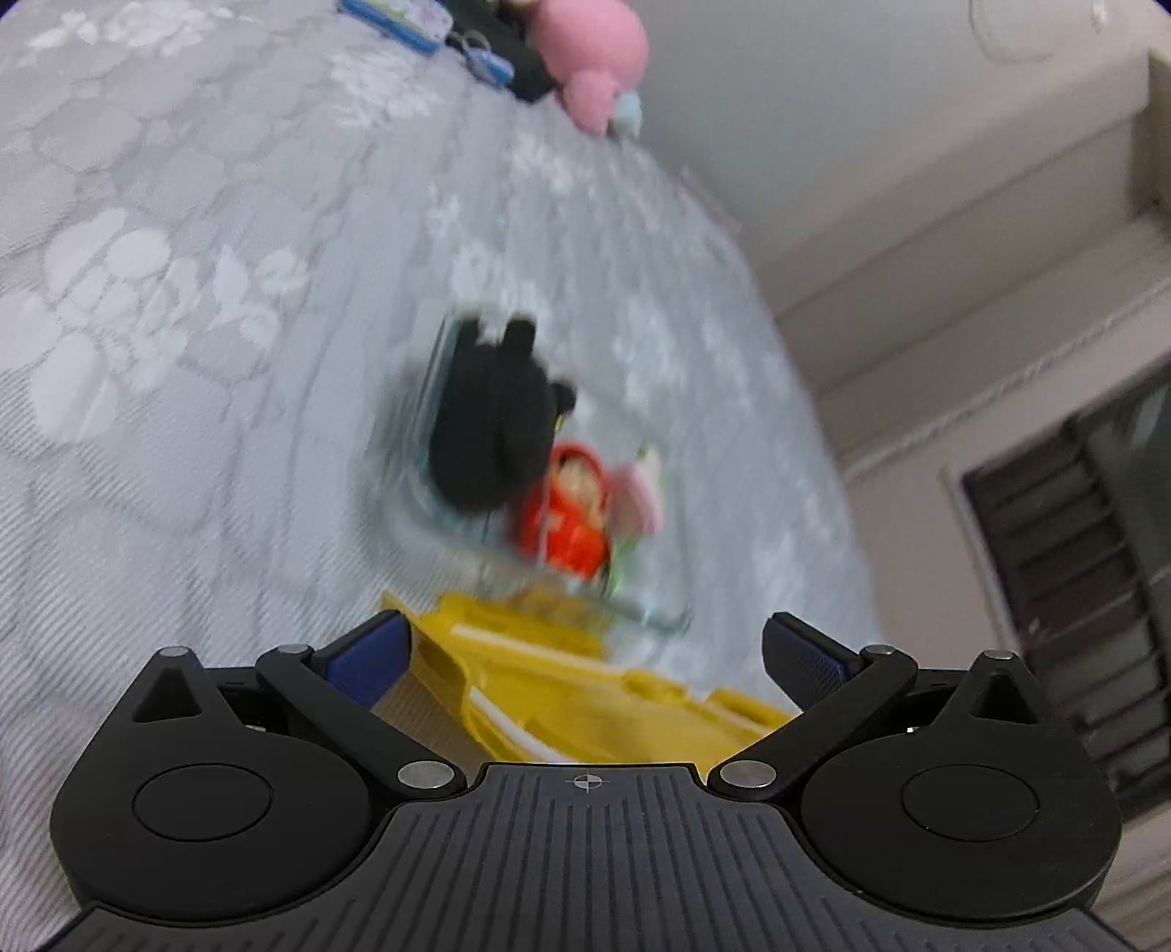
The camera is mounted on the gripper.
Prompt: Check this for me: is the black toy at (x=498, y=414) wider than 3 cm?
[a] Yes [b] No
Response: a

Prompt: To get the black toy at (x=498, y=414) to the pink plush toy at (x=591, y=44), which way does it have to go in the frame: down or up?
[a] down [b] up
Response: b

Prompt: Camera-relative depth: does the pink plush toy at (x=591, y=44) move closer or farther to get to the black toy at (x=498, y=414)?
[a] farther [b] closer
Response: b

